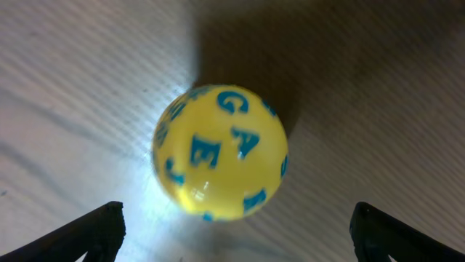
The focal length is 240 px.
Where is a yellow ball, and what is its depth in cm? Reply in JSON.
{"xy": [220, 142], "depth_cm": 8.9}
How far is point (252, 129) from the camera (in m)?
0.093
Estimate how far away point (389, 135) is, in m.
0.147
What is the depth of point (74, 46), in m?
0.137
